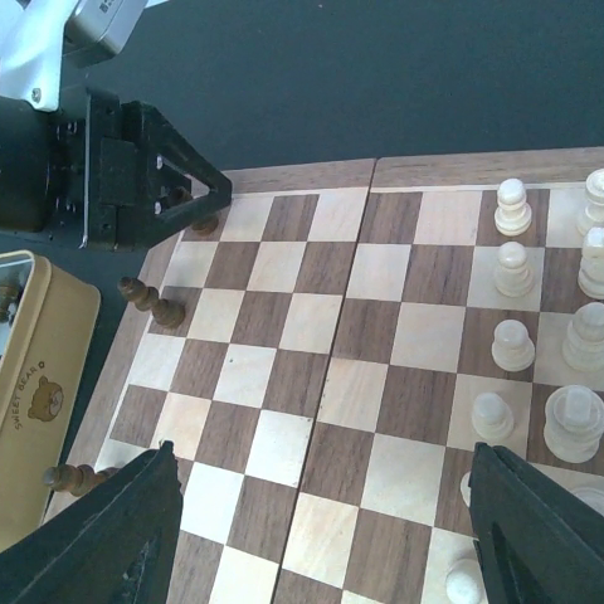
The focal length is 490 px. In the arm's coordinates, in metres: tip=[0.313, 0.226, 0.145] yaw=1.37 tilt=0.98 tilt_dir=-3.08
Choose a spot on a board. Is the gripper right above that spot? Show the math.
Board: pixel (325, 365)
Where the gripper would land: (431, 515)
Error right in the picture ≈ -0.042 m
Error up in the picture ≈ 0.066 m
Picture right, in the arm's axes = (cos(yaw), sin(yaw)) = (cos(1.37), sin(1.37)) = (0.199, 0.980)
Picture up, in the arm's axes = (-sin(yaw), cos(yaw)) = (-0.980, 0.199)
Move = error right · picture right + error up · picture up = -0.042 · (0.199, 0.980) + 0.066 · (-0.980, 0.199) = (-0.073, -0.028) m
Goal = tip + move = (0.313, 0.226) + (-0.073, -0.028) = (0.240, 0.198) m
Distance to move = √((-0.073)² + (-0.028)²) = 0.078 m
Lined up (within 0.02 m)? 0.078 ≥ 0.02, so no
